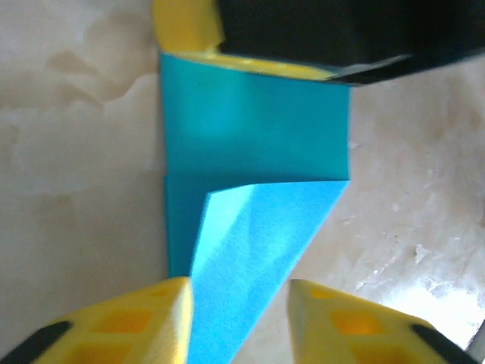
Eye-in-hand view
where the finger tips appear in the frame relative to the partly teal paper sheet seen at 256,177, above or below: below
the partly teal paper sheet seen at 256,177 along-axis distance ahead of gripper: 55 mm
